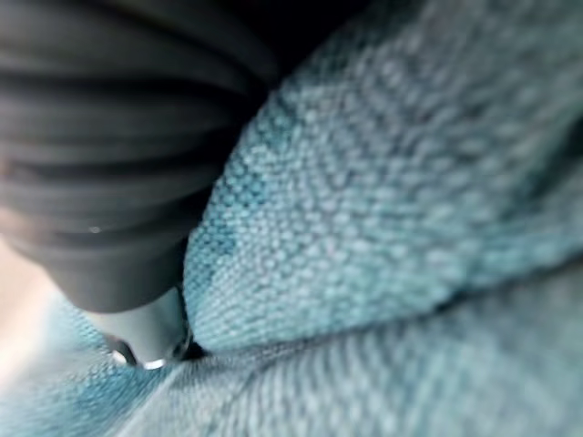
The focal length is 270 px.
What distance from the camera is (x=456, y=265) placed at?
0.127ft

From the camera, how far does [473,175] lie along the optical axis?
0.037 metres

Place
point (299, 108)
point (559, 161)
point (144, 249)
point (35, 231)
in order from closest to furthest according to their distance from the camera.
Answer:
point (559, 161) < point (299, 108) < point (144, 249) < point (35, 231)

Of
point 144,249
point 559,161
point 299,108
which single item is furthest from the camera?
point 144,249

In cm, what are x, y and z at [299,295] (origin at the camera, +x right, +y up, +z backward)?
(0.3, -1.4, -5.9)

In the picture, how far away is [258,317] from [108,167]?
50 mm

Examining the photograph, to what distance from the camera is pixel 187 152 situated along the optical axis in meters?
0.064

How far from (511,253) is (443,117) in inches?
0.83

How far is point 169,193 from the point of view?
0.066 m

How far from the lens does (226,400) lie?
68mm

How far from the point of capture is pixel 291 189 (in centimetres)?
6.9

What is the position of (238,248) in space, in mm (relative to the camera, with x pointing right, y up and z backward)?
(-12, -5, -73)

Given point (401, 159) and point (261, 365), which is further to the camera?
point (261, 365)

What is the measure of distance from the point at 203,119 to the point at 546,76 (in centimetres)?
5.7

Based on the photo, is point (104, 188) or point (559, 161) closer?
point (559, 161)

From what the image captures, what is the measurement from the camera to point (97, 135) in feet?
0.170

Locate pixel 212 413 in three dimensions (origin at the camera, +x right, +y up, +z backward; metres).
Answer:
(-0.018, -0.046, -0.069)

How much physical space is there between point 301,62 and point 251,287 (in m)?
0.054

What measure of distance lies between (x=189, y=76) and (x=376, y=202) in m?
0.043

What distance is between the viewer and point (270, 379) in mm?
59

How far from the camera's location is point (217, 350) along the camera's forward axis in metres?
0.079

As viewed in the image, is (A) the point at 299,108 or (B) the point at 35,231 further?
(B) the point at 35,231
